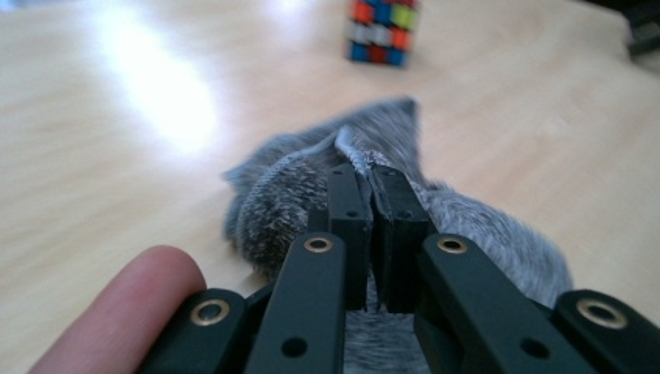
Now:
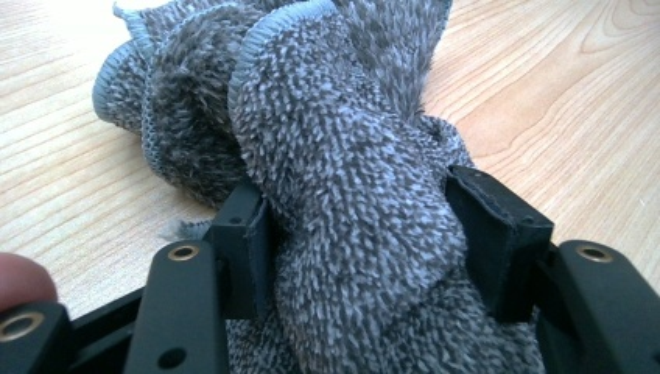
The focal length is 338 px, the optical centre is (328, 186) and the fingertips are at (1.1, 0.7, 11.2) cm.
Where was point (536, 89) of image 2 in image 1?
[504, 171]
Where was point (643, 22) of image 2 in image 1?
[586, 117]
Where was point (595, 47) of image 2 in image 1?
[547, 138]
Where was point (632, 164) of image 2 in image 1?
[580, 222]
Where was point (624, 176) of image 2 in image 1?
[575, 231]
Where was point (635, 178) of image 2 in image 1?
[583, 232]
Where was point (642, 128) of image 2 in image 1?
[587, 196]
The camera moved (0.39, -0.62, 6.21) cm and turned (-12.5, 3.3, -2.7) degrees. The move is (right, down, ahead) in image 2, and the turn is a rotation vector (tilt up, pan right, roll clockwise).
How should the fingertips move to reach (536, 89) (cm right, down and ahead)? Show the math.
Match in image 1: (504, 171)
Lens distortion: small
Without the rotation = (504, 171) rotated by (12.5, -3.3, 2.7) degrees = (487, 105)
Shift in x = 487 - 536 = -49 px
Pixels from centre = 487 - 328 = 159 px
Depth = (focal length * move right - pixels from centre * move ahead) / shift = (338 * 0.39 - 159 * 6.21) / (-49) = (131.82 - 987.39) / (-49) = -855.57 / (-49) = 17.5 cm
Right of the camera = (x - centre x) * depth / focal length = (536 - 328) * 17.5 / 338 = 10.8 cm
Down from the camera = (y - centre y) * depth / focal length = (89 - 186) * 17.5 / 338 = -5.0 cm
From the fingertips = (right, down, depth) - fingertips = (10.8, -5.0, 17.5) - (1.1, 0.7, 11.2) = (9.7, -5.7, 6.3) cm
Between the fingers? no
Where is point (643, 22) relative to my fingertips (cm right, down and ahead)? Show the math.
Match in image 1: (586, 117)
Lens distortion: small
Without the rotation = (586, 117) rotated by (12.5, -3.3, 2.7) degrees = (577, 53)
Shift in x = 577 - 643 = -66 px
Pixels from centre = 577 - 328 = 249 px
Depth = (focal length * move right - pixels from centre * move ahead) / shift = (338 * 0.39 - 249 * 6.21) / (-66) = (131.82 - 1546.29) / (-66) = -1414.47 / (-66) = 21.4 cm
Right of the camera ≈ 20.1 cm
Down from the camera ≈ -10.5 cm
From the fingertips = (right, down, depth) - fingertips = (20.1, -10.5, 21.4) - (1.1, 0.7, 11.2) = (19.0, -11.2, 10.2) cm
Between the fingers? no
